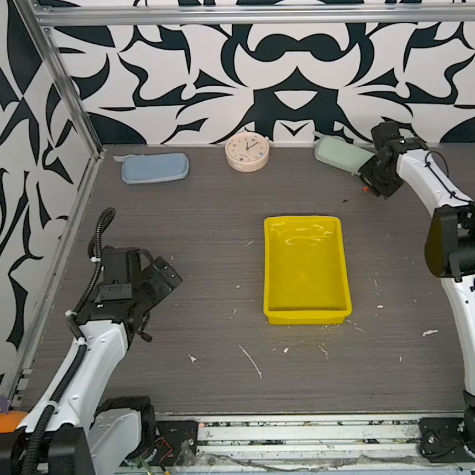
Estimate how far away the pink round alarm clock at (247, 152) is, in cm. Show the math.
Endpoints: (225, 152), (269, 152)
Actual size ≈ 12.5 cm
Size in pixels = 269 - 225 = 44 px
Focal length ≈ 420 px
Depth = focal length * actual size / size in pixels = 420 * 12.5 / 44 = 119.3 cm
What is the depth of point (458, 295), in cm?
70.0
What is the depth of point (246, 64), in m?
1.074
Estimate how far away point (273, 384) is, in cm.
82.8
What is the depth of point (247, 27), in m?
1.004
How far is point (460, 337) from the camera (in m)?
0.716
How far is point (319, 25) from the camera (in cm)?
99.4
